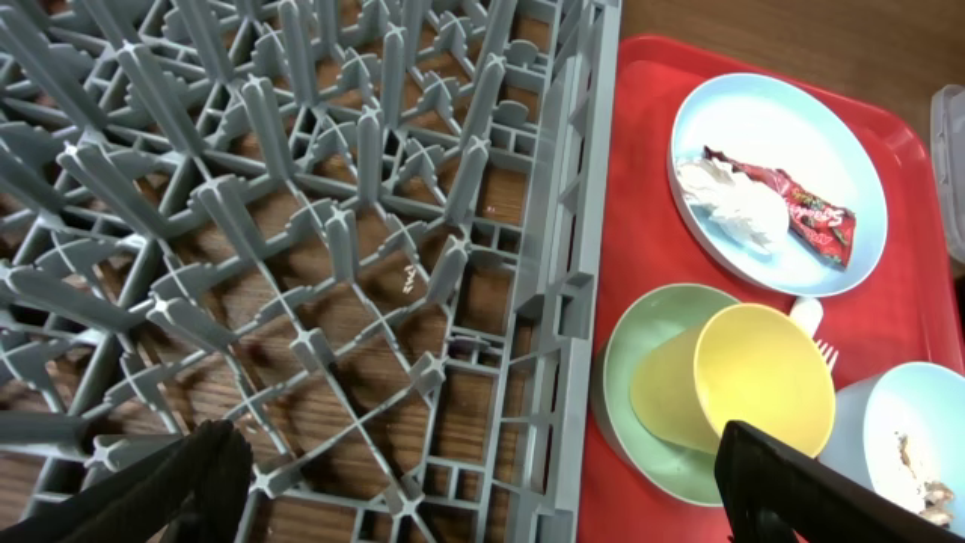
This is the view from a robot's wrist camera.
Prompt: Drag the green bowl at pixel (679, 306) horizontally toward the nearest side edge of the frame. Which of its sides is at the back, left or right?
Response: left

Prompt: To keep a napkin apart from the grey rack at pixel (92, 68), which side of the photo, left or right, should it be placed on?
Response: right

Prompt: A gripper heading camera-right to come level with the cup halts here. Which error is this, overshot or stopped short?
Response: stopped short

